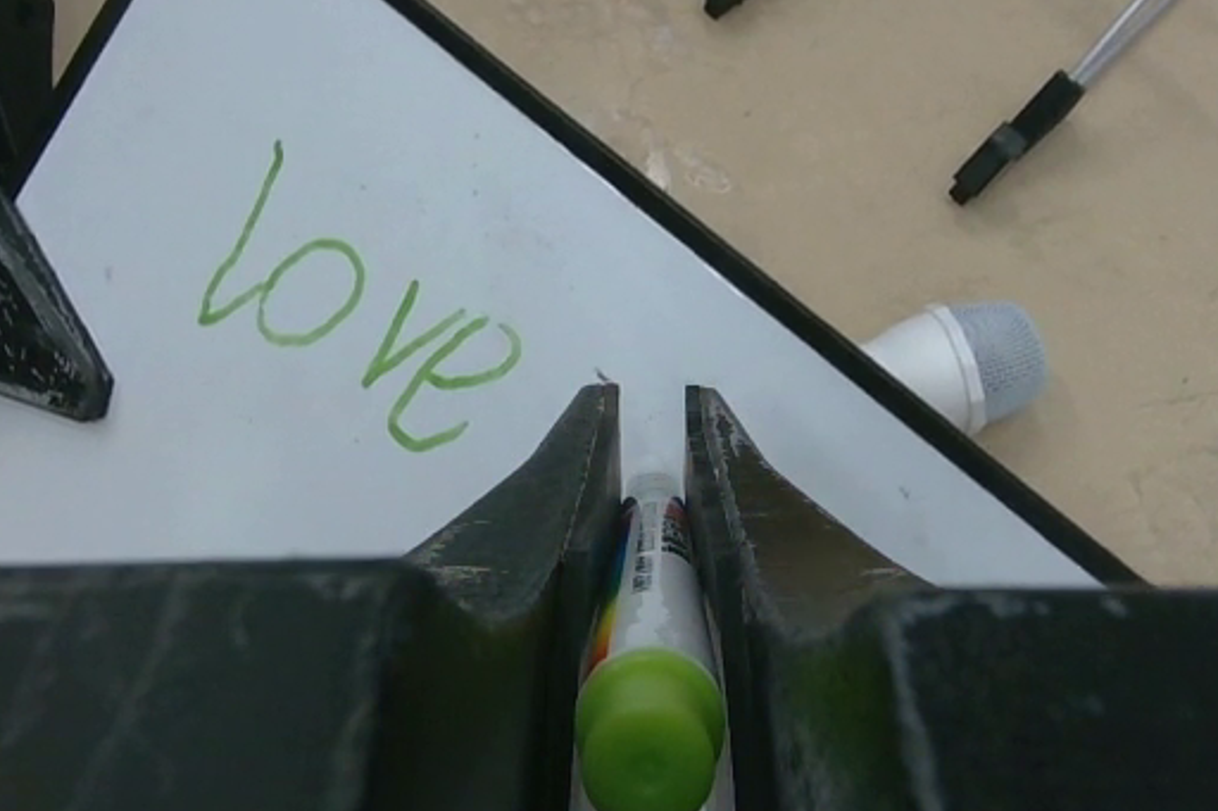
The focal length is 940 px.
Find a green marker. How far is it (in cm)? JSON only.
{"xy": [653, 702], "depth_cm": 7.4}
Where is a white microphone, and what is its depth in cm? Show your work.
Pixel: (969, 357)
Endpoints: (931, 305), (995, 419)
Size in the image = √((995 − 931)² + (419 − 305)²) = 131 px
Actual size ≈ 4.6 cm
Distance = focal length × actual size ÷ size in the image = 940 × 4.6 ÷ 131 = 33.0 cm
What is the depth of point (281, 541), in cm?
22.1
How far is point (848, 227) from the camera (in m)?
0.40
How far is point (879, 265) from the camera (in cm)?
39.1
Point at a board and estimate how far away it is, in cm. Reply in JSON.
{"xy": [346, 258], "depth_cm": 21.6}
